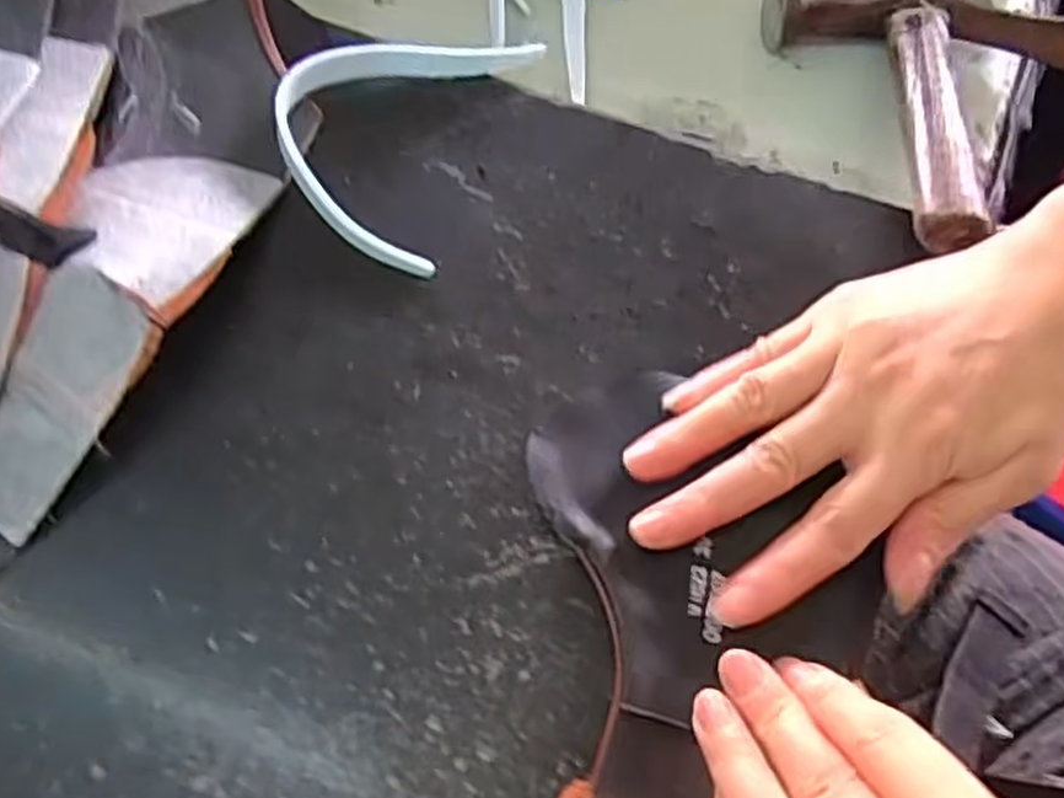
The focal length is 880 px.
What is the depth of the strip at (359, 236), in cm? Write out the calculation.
Endpoints: (300, 60), (539, 58)
Real size ≈ 9.3 cm
Size in the image = √((539 − 300)² + (60 − 58)²) = 239 px
Depth = focal length × real size ÷ size in the image = 880 × 9.3 ÷ 239 = 34.2 cm
